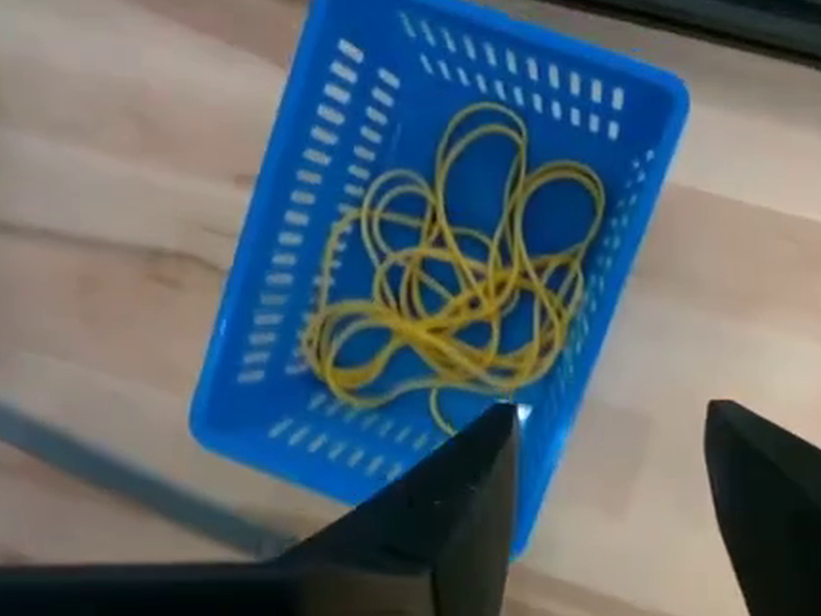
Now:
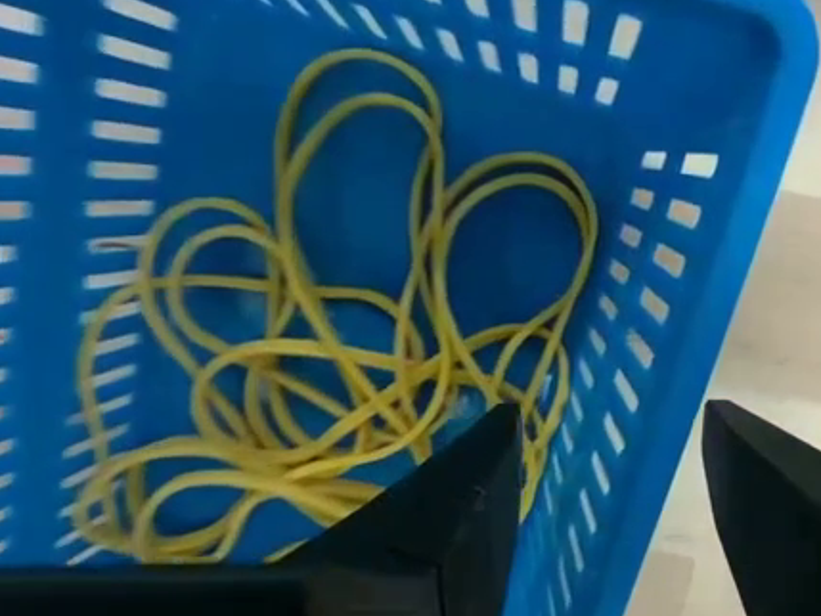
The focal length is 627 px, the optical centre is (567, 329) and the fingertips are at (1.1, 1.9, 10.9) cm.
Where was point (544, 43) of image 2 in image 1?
[582, 102]
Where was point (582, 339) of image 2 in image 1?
[592, 262]
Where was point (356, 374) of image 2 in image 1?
[467, 271]
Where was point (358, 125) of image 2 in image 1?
[484, 141]
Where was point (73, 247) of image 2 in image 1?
[339, 188]
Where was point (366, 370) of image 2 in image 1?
[472, 270]
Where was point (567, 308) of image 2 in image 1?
[584, 247]
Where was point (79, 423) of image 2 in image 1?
[318, 284]
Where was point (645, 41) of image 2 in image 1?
[626, 100]
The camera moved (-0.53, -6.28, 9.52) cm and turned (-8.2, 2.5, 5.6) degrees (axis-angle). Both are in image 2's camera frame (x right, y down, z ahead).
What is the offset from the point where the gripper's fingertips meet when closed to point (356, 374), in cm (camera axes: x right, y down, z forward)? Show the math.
In image 1: (467, 271)
Lens distortion: small
With the camera's turn undone = (467, 271) rotated by (8.2, -2.5, -5.6) degrees = (426, 190)
Disparity in y = 190 - 374 = -184 px
Pixels from centre = 190 - 329 = -139 px
Depth = (focal length * move down - pixels from centre * move ahead) / disparity = (627 * (-6.28) - (-139) * 9.52) / (-184) = (-3937.56 - (-1323.28)) / (-184) = -2614.28 / (-184) = 14.2 cm
Right of the camera = (x - centre x) * depth / focal length = (356 - 567) * 14.2 / 627 = -4.8 cm
Down from the camera = (y - centre y) * depth / focal length = (374 - 329) * 14.2 / 627 = 1.0 cm
From the fingertips = (right, down, depth) - fingertips = (-4.8, 1.0, 14.2) - (1.1, 1.9, 10.9) = (-5.9, -0.9, 3.3) cm
Between the fingers? no
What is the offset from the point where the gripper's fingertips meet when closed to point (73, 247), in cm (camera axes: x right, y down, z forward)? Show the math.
In image 1: (339, 188)
Lens distortion: small
With the camera's turn undone = (339, 188) rotated by (8.2, -2.5, -5.6) degrees = (279, 113)
Disparity in x = 279 - 73 = 206 px
Pixels from centre = 279 - 567 = -288 px
Depth = (focal length * move right - pixels from centre * move ahead) / disparity = (627 * (-0.53) - (-288) * 9.52) / 206 = (-332.31 - (-2741.76)) / 206 = 2409.45 / 206 = 11.7 cm
Right of the camera = (x - centre x) * depth / focal length = (73 - 567) * 11.7 / 627 = -9.2 cm
Down from the camera = (y - centre y) * depth / focal length = (247 - 329) * 11.7 / 627 = -1.5 cm
From the fingertips = (right, down, depth) - fingertips = (-9.2, -1.5, 11.7) - (1.1, 1.9, 10.9) = (-10.3, -3.4, 0.8) cm
Between the fingers? no
